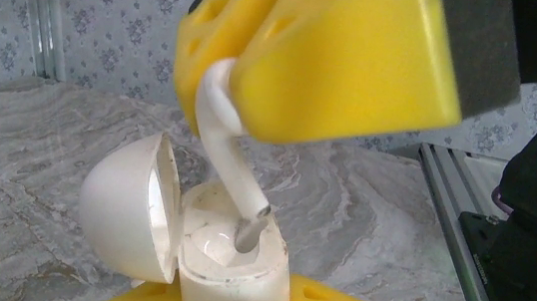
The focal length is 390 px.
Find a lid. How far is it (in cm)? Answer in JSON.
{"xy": [130, 194], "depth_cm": 6.5}
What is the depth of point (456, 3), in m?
0.067
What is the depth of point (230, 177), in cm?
7.5
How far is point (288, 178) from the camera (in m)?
0.514
